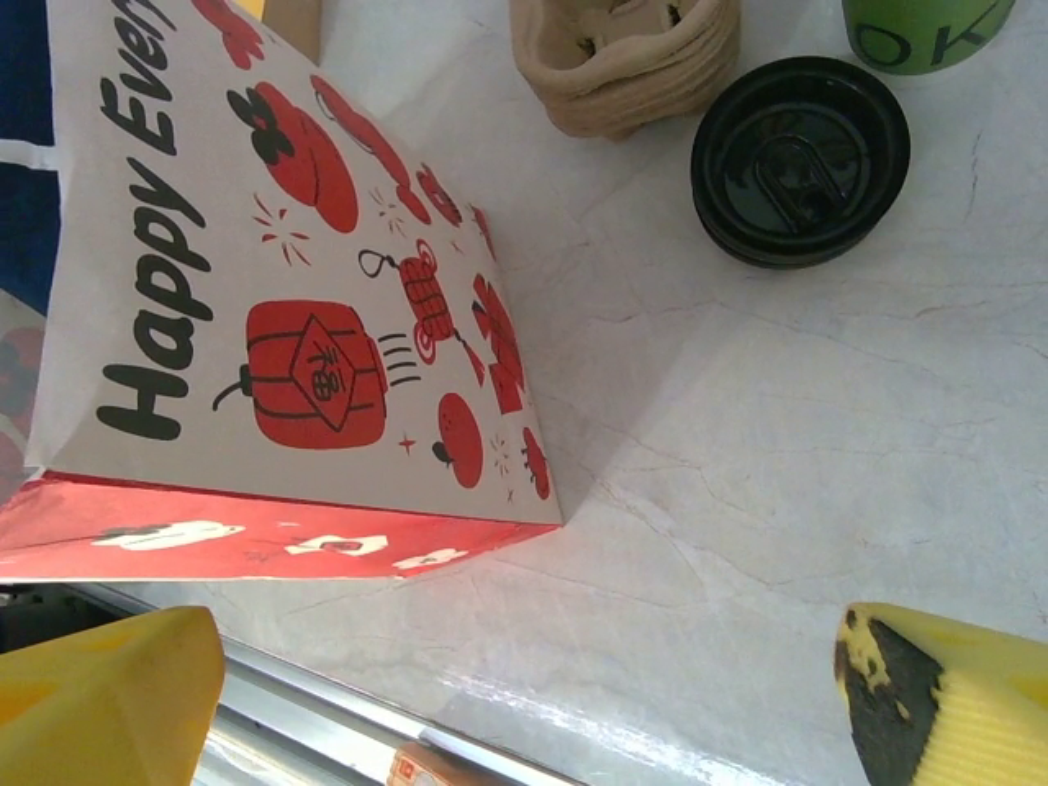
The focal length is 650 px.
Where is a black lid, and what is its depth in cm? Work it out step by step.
Pixel: (803, 146)
Endpoints: (691, 162), (907, 162)
Size in pixels = 907 - 691 = 216 px
True size ≈ 9.1 cm
Depth = focal length × true size / size in pixels = 650 × 9.1 / 216 = 27.4 cm
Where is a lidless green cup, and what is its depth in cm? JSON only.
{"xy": [901, 36], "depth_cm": 27.2}
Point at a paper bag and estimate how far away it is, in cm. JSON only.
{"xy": [285, 392], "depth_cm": 17.0}
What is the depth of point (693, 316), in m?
0.34
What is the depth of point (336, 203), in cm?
22.5
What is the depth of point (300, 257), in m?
0.19
